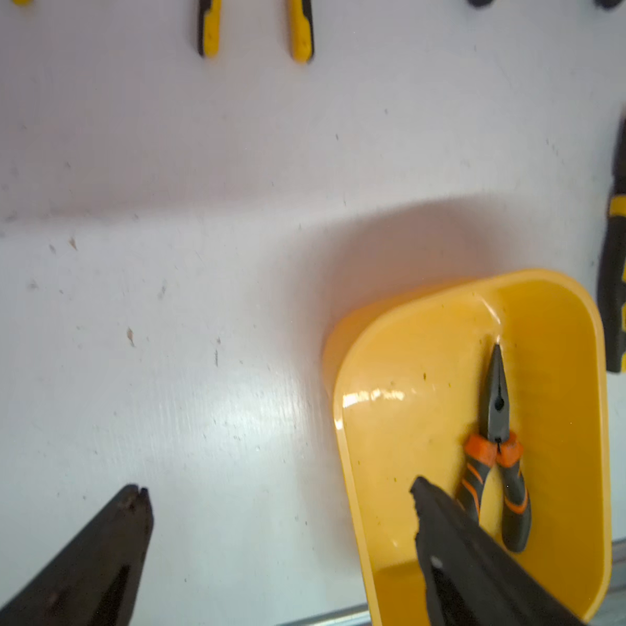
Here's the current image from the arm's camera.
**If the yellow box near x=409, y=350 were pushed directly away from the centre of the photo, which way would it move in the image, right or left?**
right

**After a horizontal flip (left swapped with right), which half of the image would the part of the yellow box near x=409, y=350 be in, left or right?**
left

